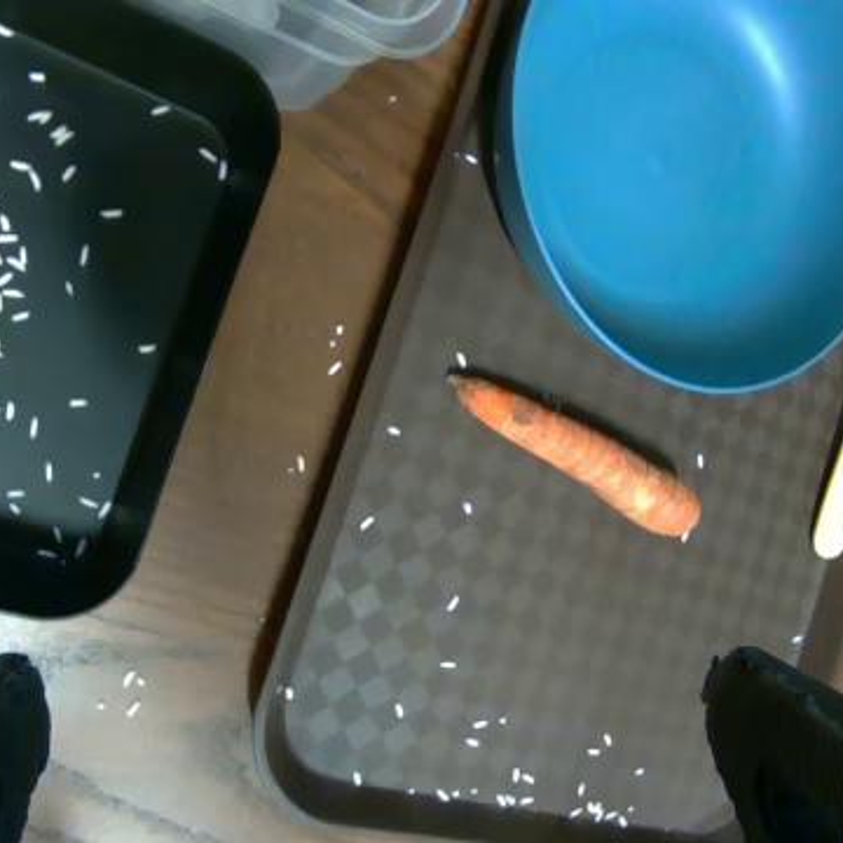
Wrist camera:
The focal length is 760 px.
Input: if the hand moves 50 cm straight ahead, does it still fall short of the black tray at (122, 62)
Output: No.
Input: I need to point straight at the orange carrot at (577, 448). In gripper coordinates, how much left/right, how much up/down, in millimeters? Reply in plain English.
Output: Aligning the claw with the orange carrot at (577, 448) in the gripper's own frame takes 88 mm to the right and 81 mm down.
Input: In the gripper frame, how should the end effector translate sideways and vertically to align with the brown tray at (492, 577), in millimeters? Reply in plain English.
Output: In the gripper's own frame, pointing the fingers straight at the brown tray at (492, 577) calls for a shift of 53 mm to the right and 132 mm down.
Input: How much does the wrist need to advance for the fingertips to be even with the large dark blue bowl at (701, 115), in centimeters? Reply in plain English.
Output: In the pointing direction, the distance still to close between the jaws and the large dark blue bowl at (701, 115) is 30.5 cm.
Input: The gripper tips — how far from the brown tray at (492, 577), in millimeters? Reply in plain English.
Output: Right now, the brown tray at (492, 577) is 242 mm from the gripper tips.
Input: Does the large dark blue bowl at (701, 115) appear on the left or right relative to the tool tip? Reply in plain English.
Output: To reach the large dark blue bowl at (701, 115), the hand has to go right.
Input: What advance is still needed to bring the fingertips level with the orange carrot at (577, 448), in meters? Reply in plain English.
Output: Depth-wise, along the approach, the orange carrot at (577, 448) lies in front of the fingers by 0.218 m.
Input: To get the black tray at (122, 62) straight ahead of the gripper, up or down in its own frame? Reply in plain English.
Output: To aim directly at the black tray at (122, 62), the end effector must shift, in its own frame, up.
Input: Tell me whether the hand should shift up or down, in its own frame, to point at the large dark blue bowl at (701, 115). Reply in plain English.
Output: For pointing at the large dark blue bowl at (701, 115), the required vertical shift in gripper coordinates is up.
